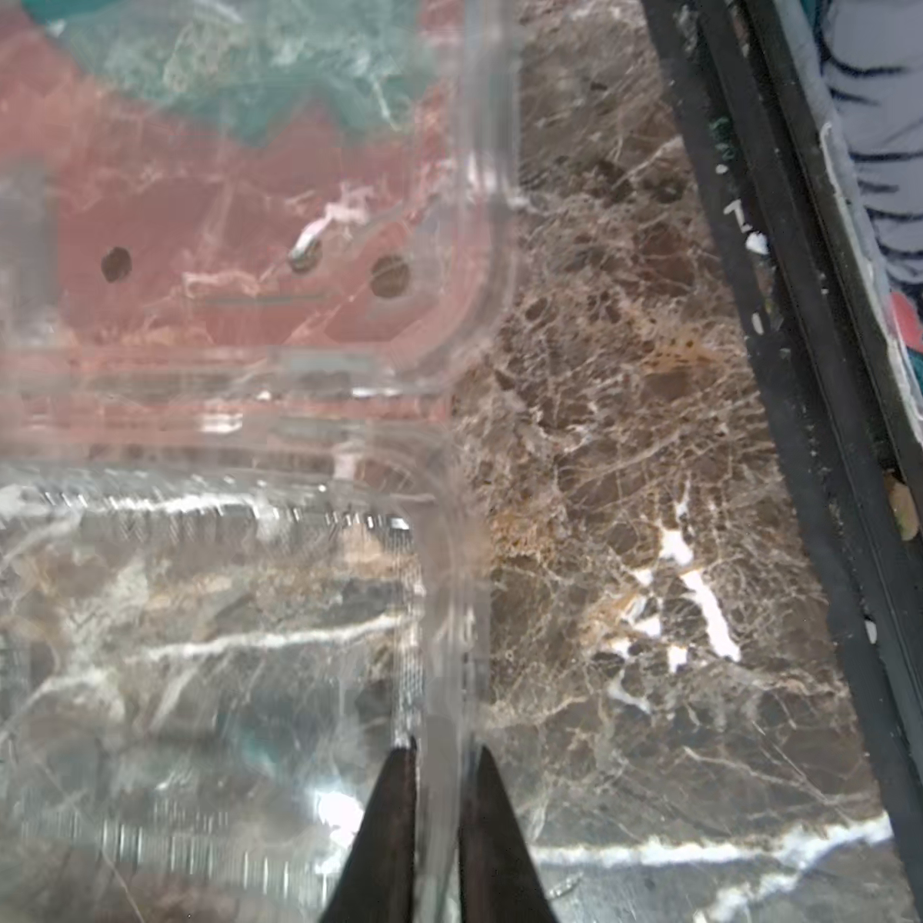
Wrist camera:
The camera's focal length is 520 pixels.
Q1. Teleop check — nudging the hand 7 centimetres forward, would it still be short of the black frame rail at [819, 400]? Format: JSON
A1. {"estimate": true}

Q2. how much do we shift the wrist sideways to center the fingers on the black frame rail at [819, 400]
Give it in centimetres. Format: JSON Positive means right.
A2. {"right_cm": 11.9}

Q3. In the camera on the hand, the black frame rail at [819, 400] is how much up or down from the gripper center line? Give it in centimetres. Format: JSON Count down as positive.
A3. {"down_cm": -3.5}

